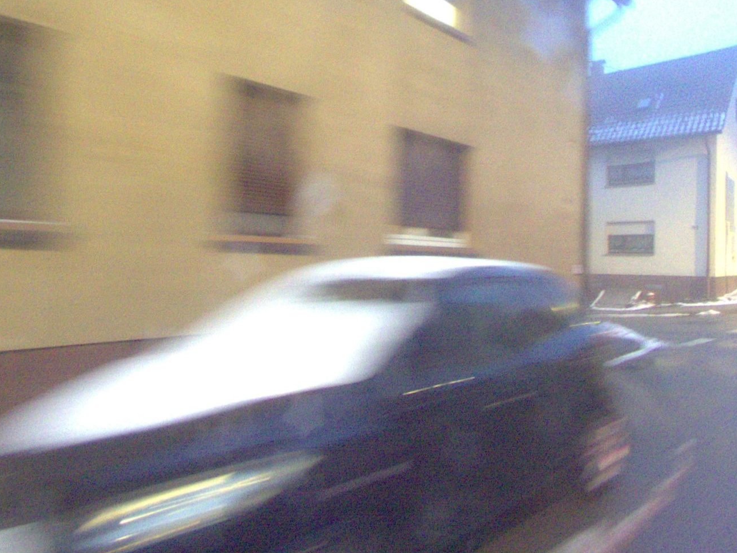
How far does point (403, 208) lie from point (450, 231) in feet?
4.13

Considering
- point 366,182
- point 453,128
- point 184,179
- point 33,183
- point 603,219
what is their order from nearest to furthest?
point 33,183
point 184,179
point 366,182
point 453,128
point 603,219

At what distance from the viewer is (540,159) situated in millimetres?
9693

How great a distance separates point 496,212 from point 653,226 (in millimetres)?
16769

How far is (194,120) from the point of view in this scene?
16.4 ft

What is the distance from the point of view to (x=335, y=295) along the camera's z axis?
118 inches

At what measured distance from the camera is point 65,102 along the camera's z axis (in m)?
4.23

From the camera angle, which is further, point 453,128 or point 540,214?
point 540,214

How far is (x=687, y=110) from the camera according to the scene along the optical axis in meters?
22.2

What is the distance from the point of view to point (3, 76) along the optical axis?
4.09 metres

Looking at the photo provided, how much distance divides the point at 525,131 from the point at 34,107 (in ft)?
24.0

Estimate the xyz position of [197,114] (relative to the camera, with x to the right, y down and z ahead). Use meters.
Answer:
(-1.57, -1.42, 5.04)

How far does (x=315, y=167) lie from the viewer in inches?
240

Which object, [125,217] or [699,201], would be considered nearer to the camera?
[125,217]

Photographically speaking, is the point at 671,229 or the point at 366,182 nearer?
the point at 366,182

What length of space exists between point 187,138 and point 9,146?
4.58ft

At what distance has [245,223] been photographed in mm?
5662

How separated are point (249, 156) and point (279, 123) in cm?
55

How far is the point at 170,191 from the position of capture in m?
4.89

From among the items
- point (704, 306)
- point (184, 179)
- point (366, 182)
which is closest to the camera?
point (184, 179)

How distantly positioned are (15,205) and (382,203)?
3.93 metres

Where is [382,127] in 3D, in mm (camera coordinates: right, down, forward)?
(170, -1759, 6855)

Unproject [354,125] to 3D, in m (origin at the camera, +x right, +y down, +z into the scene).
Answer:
(-0.16, -1.69, 6.51)
